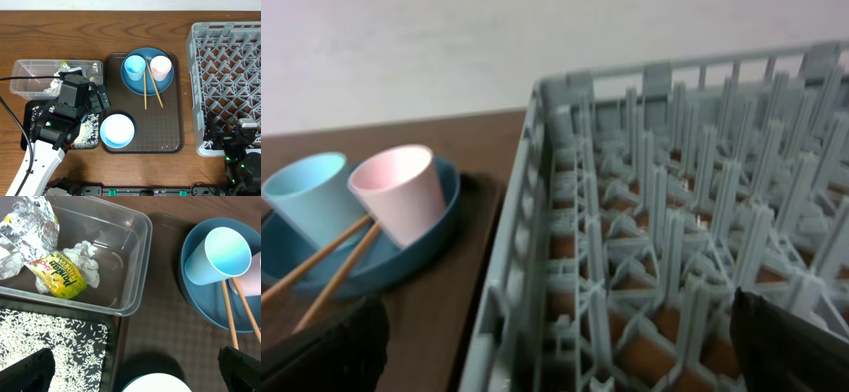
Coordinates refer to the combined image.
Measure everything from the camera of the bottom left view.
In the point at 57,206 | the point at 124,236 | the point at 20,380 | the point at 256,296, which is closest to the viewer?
the point at 20,380

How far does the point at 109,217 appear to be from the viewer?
233 mm

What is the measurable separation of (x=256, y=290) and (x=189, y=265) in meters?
0.11

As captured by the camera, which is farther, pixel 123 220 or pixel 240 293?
pixel 240 293

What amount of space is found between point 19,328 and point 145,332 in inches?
7.17

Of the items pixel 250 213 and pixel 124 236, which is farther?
pixel 250 213

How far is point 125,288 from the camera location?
275mm

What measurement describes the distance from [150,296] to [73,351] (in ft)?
0.48

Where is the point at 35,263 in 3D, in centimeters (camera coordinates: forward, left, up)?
(23.6, 12.6, 4.0)

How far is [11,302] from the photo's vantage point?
25.1 centimetres

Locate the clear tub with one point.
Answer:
(135,273)

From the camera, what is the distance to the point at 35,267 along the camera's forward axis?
0.24 meters

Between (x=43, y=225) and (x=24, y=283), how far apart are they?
11.0 centimetres

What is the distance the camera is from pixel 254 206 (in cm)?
40.6

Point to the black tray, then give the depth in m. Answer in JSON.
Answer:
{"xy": [113, 351], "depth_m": 0.259}

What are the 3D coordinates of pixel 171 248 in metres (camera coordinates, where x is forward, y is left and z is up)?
(0.328, -0.077, 0.086)

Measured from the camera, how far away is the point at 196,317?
307 millimetres

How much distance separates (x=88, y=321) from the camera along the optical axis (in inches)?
10.58

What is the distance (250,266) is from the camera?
271mm
